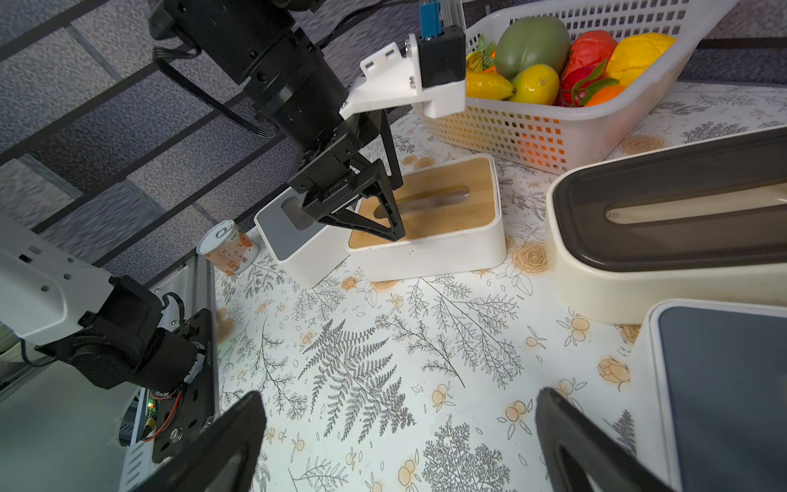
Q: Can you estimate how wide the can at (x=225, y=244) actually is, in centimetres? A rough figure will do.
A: 10 centimetres
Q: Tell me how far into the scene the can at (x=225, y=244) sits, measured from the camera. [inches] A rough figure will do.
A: 19 inches
